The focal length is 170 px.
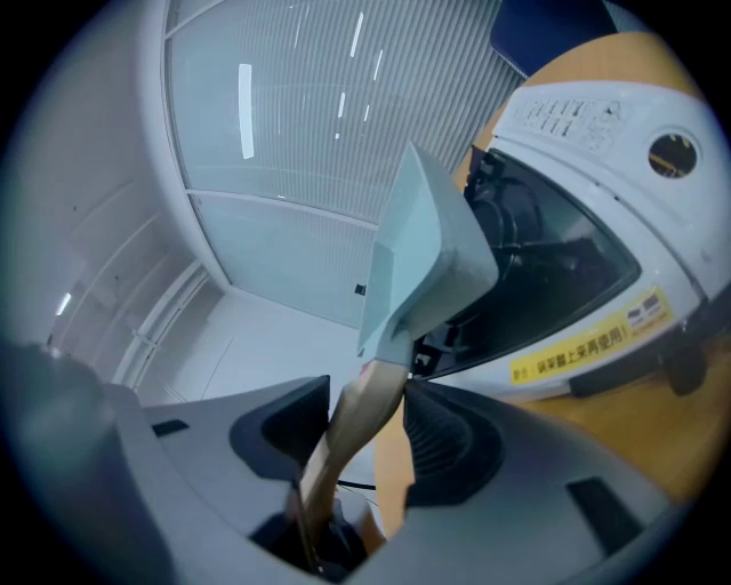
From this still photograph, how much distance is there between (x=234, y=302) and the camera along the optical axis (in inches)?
69.91

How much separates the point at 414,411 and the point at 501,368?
5.8cm

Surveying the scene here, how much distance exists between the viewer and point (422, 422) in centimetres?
6.9

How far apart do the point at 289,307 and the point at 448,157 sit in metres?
1.773

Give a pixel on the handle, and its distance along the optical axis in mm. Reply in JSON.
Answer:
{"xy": [354, 423], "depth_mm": 77}

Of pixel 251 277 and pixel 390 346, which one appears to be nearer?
pixel 390 346

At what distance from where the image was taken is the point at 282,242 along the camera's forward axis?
3.397 ft

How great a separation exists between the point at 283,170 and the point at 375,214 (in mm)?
497

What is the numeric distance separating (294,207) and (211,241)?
3.439 feet

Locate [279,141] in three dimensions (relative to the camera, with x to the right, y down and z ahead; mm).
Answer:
(-387, -666, 575)

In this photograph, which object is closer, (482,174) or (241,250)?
(482,174)

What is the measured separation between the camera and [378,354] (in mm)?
83

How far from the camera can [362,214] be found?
0.786 m

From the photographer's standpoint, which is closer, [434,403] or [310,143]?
[434,403]

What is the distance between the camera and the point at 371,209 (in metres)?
0.760

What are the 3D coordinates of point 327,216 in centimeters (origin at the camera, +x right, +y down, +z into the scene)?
(-19.7, -37.5, 81.9)

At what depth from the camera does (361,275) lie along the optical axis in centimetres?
108.9

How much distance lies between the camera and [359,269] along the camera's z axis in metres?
1.051

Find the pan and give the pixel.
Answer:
[430,257]
